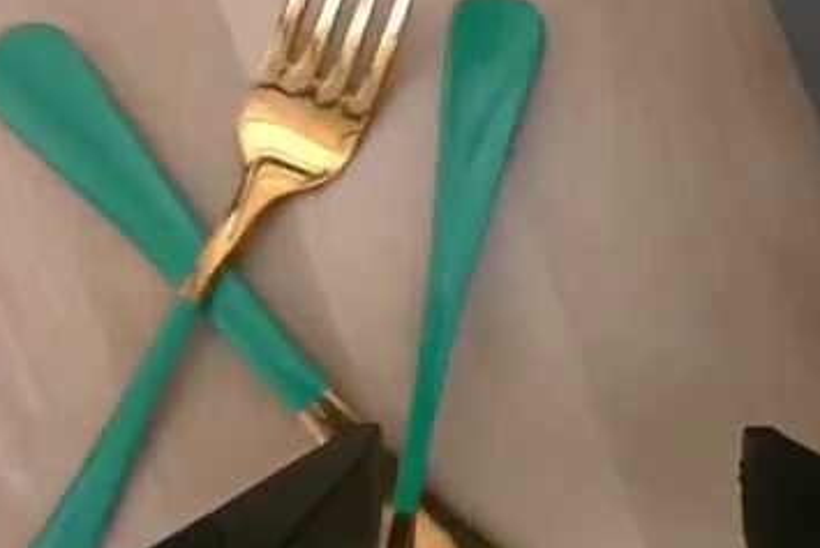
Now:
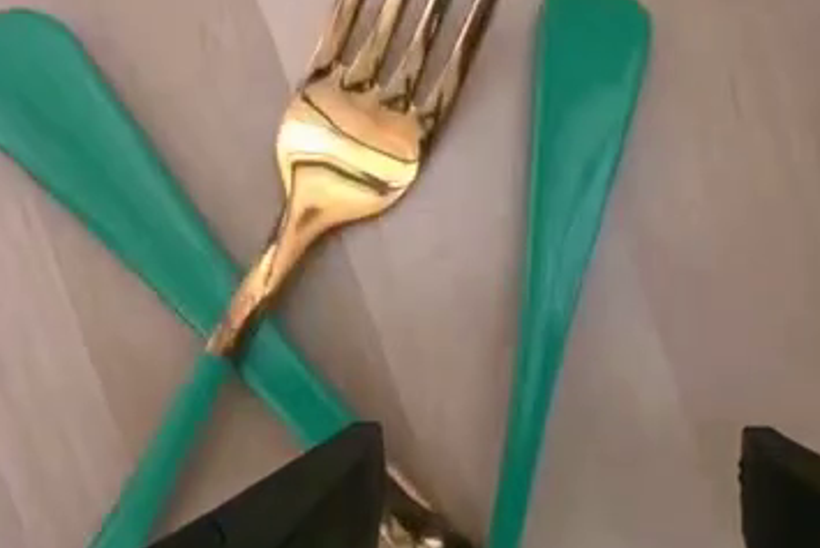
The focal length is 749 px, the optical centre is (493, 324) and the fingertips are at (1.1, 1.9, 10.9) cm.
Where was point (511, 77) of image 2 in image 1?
[431, 65]
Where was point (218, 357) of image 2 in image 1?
[190, 300]
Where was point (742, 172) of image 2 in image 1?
[626, 150]
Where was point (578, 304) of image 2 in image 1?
[475, 270]
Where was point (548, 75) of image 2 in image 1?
[454, 78]
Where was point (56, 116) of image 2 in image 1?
[62, 110]
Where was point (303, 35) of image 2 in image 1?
[257, 41]
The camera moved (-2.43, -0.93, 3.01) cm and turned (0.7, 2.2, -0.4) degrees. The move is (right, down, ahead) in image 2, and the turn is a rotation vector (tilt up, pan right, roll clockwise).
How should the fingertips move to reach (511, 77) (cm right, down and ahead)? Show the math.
Match in image 1: (431, 65)
Lens distortion: small
Without the rotation = (431, 65) rotated by (-0.7, -2.2, 0.4) degrees = (404, 74)
Shift in x = 404 - 511 = -107 px
Pixels from centre = 404 - 493 = -89 px
Depth = (focal length × move right - pixels from centre × move ahead) / shift = (749 × (-2.43) - (-89) × 3.01) / (-107) = (-1820.07 - (-267.89)) / (-107) = -1552.18 / (-107) = 14.5 cm
Right of the camera = (x - centre x) × depth / focal length = (511 - 493) × 14.5 / 749 = 0.3 cm
Down from the camera = (y - centre y) × depth / focal length = (77 - 324) × 14.5 / 749 = -4.8 cm
From the fingertips = (right, down, depth) - fingertips = (0.3, -4.8, 14.5) - (1.1, 1.9, 10.9) = (-0.8, -6.7, 3.6) cm
Is that point where the fingertips would close? no
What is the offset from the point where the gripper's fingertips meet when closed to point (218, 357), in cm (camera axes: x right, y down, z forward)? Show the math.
Match in image 1: (190, 300)
Lens distortion: small
Without the rotation = (190, 300) rotated by (-0.7, -2.2, 0.4) degrees = (156, 307)
Shift in x = 156 - 218 = -62 px
Pixels from centre = 156 - 493 = -337 px
Depth = (focal length × move right - pixels from centre × move ahead) / shift = (749 × (-2.43) - (-337) × 3.01) / (-62) = (-1820.07 - (-1014.37)) / (-62) = -805.7 / (-62) = 13.0 cm
Right of the camera = (x - centre x) × depth / focal length = (218 - 493) × 13.0 / 749 = -4.8 cm
Down from the camera = (y - centre y) × depth / focal length = (357 - 324) × 13.0 / 749 = 0.6 cm
From the fingertips = (right, down, depth) - fingertips = (-4.8, 0.6, 13.0) - (1.1, 1.9, 10.9) = (-5.9, -1.3, 2.1) cm
Is that point where the fingertips would close? no
